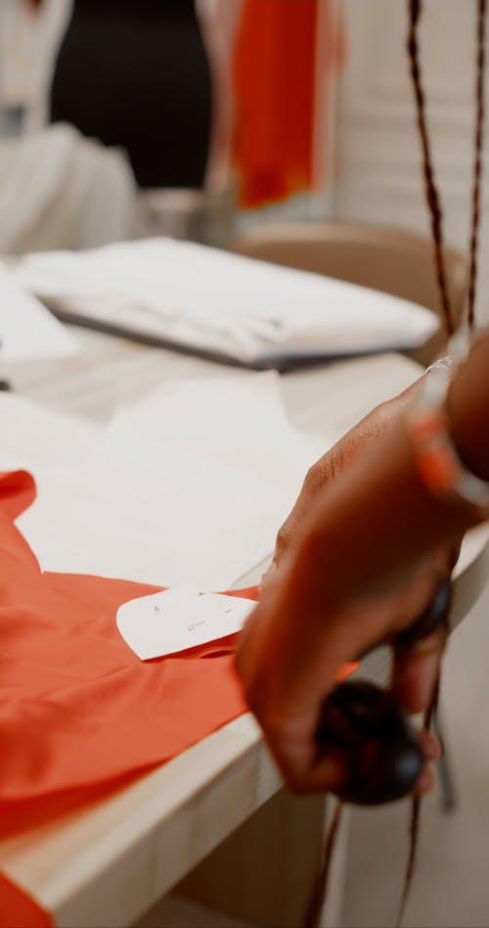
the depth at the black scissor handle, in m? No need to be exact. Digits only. 0.63
